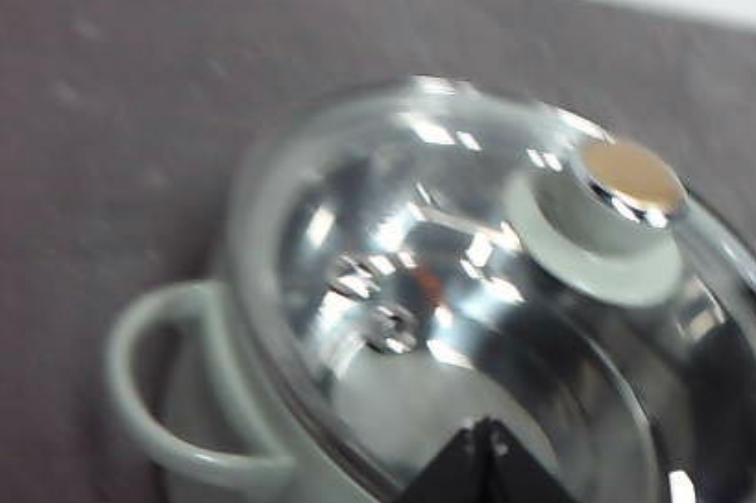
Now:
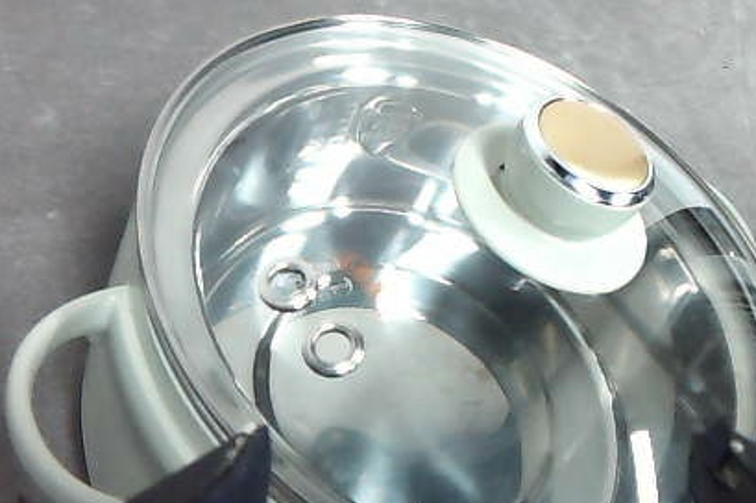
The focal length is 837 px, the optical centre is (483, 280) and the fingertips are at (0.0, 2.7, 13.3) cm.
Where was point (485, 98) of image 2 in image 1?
[537, 152]
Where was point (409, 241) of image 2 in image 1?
[462, 289]
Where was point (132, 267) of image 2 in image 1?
[221, 268]
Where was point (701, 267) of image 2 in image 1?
[728, 295]
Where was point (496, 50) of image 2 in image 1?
[550, 111]
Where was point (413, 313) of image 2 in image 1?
[463, 358]
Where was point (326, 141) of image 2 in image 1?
[395, 194]
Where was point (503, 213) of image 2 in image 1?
[550, 235]
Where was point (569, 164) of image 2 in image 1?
[608, 187]
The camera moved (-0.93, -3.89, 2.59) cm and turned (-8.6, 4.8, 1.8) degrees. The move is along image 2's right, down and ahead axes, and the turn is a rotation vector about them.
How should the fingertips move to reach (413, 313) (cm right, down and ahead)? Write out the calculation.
Match in image 1: (463, 358)
Lens distortion: small
With the camera's turn undone = (463, 358) rotated by (8.6, -4.8, -1.8) degrees = (393, 234)
Disparity in y = 234 - 313 = -79 px
Pixels from centre = 234 - 280 = -46 px
Depth = (focal length × move down - pixels from centre × move ahead) / disparity = (837 × (-3.89) - (-46) × 2.59) / (-79) = (-3255.93 - (-119.14)) / (-79) = -3136.79 / (-79) = 39.7 cm
Right of the camera = (x - centre x) × depth / focal length = (413 - 483) × 39.7 / 837 = -3.3 cm
Down from the camera = (y - centre y) × depth / focal length = (313 - 280) × 39.7 / 837 = 1.6 cm
From the fingertips = (right, down, depth) - fingertips = (-3.3, 1.6, 39.7) - (0.0, 2.7, 13.3) = (-3.3, -1.1, 26.4) cm
Between the fingers? no
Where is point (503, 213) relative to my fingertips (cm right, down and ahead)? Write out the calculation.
Match in image 1: (550, 235)
Lens distortion: small
With the camera's turn undone = (550, 235) rotated by (8.6, -4.8, -1.8) degrees = (477, 106)
Disparity in y = 106 - 213 = -107 px
Pixels from centre = 106 - 280 = -174 px
Depth = (focal length × move down - pixels from centre × move ahead) / disparity = (837 × (-3.89) - (-174) × 2.59) / (-107) = (-3255.93 - (-450.66)) / (-107) = -2805.27 / (-107) = 26.2 cm
Right of the camera = (x - centre x) × depth / focal length = (503 - 483) × 26.2 / 837 = 0.6 cm
Down from the camera = (y - centre y) × depth / focal length = (213 - 280) × 26.2 / 837 = -2.1 cm
From the fingertips = (right, down, depth) - fingertips = (0.6, -2.1, 26.2) - (0.0, 2.7, 13.3) = (0.6, -4.8, 12.9) cm
Between the fingers? no
